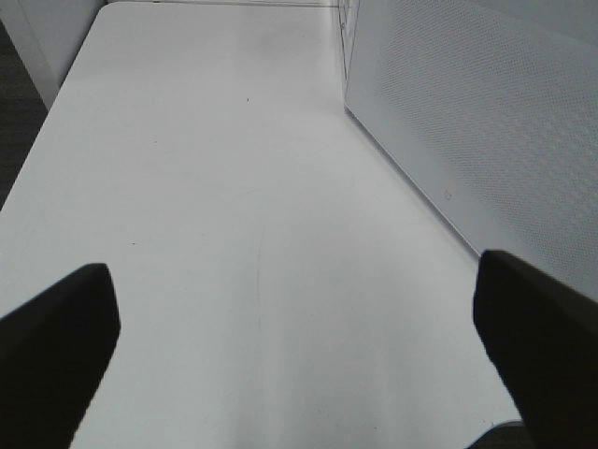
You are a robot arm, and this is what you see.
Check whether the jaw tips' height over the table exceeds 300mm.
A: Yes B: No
B: No
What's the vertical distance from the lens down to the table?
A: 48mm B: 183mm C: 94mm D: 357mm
D: 357mm
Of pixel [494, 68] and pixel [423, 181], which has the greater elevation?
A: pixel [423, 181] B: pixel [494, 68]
B: pixel [494, 68]
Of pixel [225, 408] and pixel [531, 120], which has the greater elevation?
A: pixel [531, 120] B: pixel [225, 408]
A: pixel [531, 120]
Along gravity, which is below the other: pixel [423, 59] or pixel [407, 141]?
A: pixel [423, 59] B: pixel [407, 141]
B: pixel [407, 141]
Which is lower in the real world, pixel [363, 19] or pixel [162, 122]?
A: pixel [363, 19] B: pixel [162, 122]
B: pixel [162, 122]
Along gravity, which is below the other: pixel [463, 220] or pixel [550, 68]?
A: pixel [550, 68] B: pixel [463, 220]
B: pixel [463, 220]
